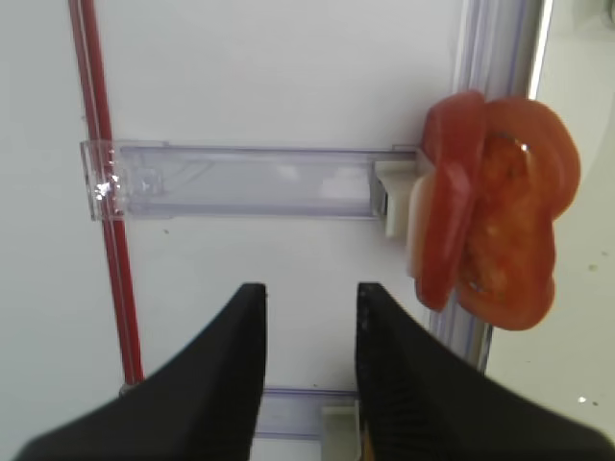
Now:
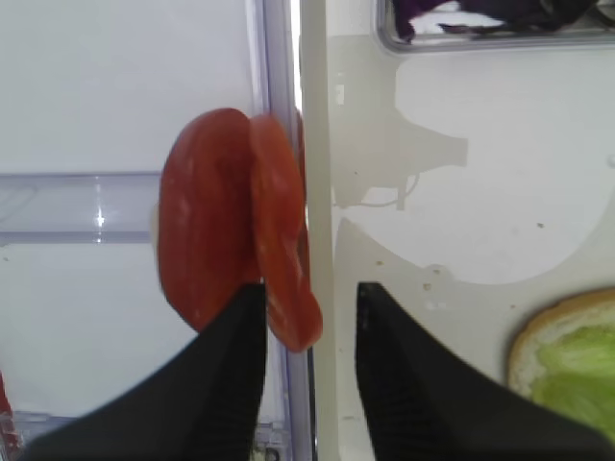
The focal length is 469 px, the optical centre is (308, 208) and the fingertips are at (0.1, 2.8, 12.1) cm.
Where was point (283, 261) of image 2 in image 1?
[542, 241]
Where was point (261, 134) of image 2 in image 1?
[538, 118]
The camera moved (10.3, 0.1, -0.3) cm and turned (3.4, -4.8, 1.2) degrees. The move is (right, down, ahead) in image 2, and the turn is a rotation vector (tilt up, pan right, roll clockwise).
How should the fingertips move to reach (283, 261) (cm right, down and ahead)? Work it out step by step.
Same point in image 1: (542, 241)
Lens distortion: small
Without the rotation = (542, 241) rotated by (-3.4, 4.8, -1.2) degrees = (596, 266)
Shift in x = 596 − 283 = 313 px
Pixels from centre = 596 − 308 = 288 px
Depth = (focal length × move right − pixels from centre × move ahead) ÷ shift = (469 × 10.3 − 288 × (-0.3)) ÷ 313 = (4830.7 − (-86.4)) ÷ 313 = 4917.1 ÷ 313 = 15.7 cm
Right of the camera = (x − centre x) × depth ÷ focal length = (283 − 308) × 15.7 ÷ 469 = -0.8 cm
Down from the camera = (y − centre y) × depth ÷ focal length = (261 − 208) × 15.7 ÷ 469 = 1.8 cm
Offset = (right, down, depth) − fingertips = (-0.8, 1.8, 15.7) − (0.1, 2.8, 12.1) = (-0.9, -1.0, 3.6) cm
Between the fingers? no
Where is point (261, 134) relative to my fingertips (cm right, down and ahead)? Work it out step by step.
Same point in image 1: (538, 118)
Lens distortion: small
Without the rotation = (538, 118) rotated by (-3.4, 4.8, -1.2) degrees = (585, 138)
Shift in x = 585 − 261 = 324 px
Pixels from centre = 585 − 308 = 277 px
Depth = (focal length × move right − pixels from centre × move ahead) ÷ shift = (469 × 10.3 − 277 × (-0.3)) ÷ 324 = (4830.7 − (-83.1)) ÷ 324 = 4913.8 ÷ 324 = 15.2 cm
Right of the camera = (x − centre x) × depth ÷ focal length = (261 − 308) × 15.2 ÷ 469 = -1.5 cm
Down from the camera = (y − centre y) × depth ÷ focal length = (134 − 208) × 15.2 ÷ 469 = -2.4 cm
Offset = (right, down, depth) − fingertips = (-1.5, -2.4, 15.2) − (0.1, 2.8, 12.1) = (-1.6, -5.2, 3.1) cm
Between the fingers? no
